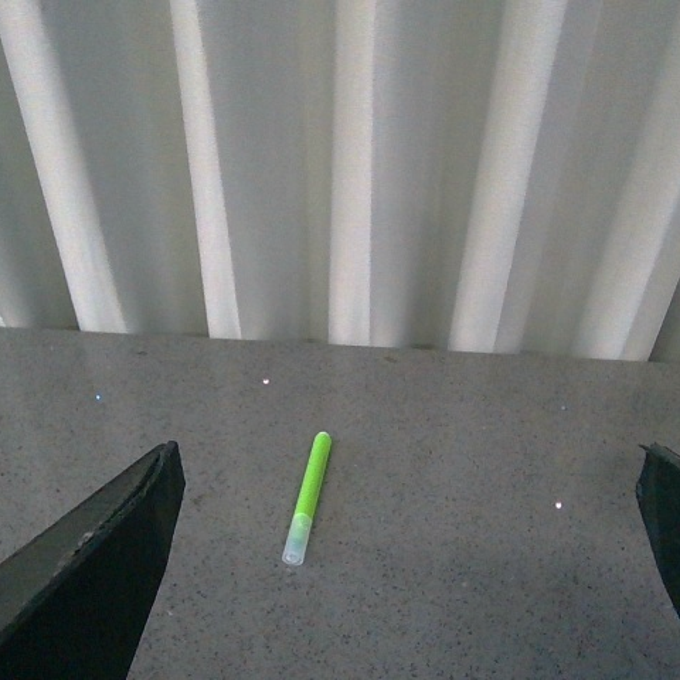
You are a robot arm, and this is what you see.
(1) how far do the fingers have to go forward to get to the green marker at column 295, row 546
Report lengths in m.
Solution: 0.209 m
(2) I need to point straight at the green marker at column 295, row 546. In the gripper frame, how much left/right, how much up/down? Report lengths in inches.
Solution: 2.0 in left and 10.4 in down
